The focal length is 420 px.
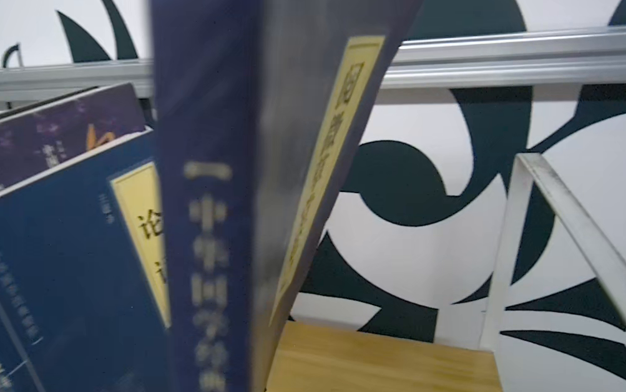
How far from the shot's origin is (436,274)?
0.447 metres

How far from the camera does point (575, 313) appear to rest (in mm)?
436

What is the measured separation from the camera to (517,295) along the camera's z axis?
1.443 feet

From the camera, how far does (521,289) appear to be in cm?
43.7

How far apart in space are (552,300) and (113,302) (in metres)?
0.400

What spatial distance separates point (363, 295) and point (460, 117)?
0.641 ft

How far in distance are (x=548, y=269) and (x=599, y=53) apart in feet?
0.593

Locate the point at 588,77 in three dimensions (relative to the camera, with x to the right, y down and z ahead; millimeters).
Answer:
(180, -72, 331)

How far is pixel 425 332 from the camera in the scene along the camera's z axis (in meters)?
0.474

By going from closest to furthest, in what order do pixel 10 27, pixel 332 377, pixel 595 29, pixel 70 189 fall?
pixel 70 189 < pixel 332 377 < pixel 595 29 < pixel 10 27

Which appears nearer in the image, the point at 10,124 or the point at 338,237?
the point at 10,124

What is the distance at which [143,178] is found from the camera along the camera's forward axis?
231mm

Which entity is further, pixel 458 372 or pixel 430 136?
pixel 430 136

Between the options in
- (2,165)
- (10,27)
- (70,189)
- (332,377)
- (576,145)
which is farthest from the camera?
(10,27)

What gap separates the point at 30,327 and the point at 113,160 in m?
0.089

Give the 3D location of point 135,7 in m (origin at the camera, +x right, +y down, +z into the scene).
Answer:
(-0.173, -0.168, 0.394)

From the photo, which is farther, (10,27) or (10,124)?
(10,27)

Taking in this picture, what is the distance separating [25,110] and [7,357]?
11.1 cm

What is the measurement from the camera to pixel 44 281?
178 mm

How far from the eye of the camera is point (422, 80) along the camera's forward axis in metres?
0.349

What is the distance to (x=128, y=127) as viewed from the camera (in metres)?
0.231

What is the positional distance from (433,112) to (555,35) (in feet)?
0.303

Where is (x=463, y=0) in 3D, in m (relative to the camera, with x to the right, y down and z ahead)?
(0.107, -0.134, 0.354)
